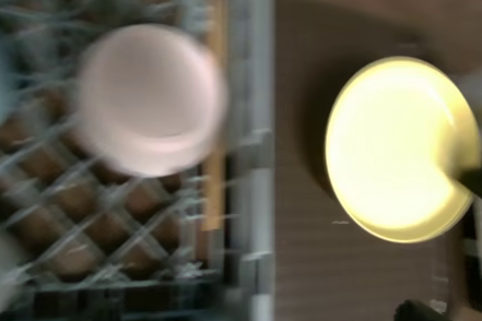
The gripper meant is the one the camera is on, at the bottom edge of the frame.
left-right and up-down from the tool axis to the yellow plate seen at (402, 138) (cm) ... right: 17.7, down: 5.4
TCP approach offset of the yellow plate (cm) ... 33.8
